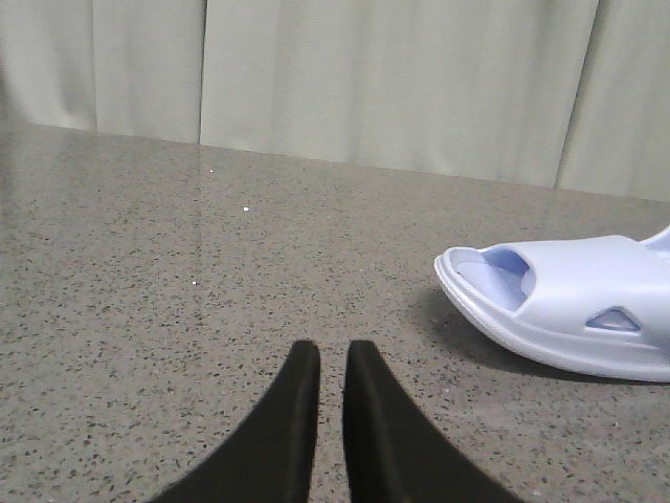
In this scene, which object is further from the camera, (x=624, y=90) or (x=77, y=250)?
(x=624, y=90)

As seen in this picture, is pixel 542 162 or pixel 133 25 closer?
pixel 133 25

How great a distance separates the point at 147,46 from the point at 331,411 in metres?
0.48

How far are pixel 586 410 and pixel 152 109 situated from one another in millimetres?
522

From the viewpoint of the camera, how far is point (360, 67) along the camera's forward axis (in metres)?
0.59

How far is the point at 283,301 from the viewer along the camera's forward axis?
316 mm

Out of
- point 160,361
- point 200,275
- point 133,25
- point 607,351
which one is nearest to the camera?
point 160,361

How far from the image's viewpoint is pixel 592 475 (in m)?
0.22

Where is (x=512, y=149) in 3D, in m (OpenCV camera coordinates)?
(0.211, -0.097, 0.620)

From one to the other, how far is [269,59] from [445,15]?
19.8cm

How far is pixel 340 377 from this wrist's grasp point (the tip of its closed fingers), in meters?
0.15

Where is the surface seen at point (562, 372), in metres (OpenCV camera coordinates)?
(0.124, 0.077, 0.285)

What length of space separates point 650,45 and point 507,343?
18.66 inches

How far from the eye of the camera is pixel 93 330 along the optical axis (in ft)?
0.88

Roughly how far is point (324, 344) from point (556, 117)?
1.506ft

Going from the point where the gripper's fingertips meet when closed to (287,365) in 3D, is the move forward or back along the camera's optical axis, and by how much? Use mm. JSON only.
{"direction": "back", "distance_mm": 19}

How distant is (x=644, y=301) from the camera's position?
0.27 metres

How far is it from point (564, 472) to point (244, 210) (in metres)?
0.31

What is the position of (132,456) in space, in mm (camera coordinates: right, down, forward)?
(-78, 86, 199)

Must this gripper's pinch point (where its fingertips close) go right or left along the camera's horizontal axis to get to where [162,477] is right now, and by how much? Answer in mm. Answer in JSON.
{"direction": "left", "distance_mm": 64}

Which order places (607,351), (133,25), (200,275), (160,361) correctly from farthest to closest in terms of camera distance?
(133,25) → (200,275) → (607,351) → (160,361)

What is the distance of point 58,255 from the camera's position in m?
0.33

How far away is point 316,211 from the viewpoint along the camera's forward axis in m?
0.46

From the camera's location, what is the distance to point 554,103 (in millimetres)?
598

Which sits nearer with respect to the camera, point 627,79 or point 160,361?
point 160,361

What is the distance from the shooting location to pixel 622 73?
1.912 feet

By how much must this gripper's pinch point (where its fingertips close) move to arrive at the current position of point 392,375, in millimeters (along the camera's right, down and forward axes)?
(11, -6, -19)
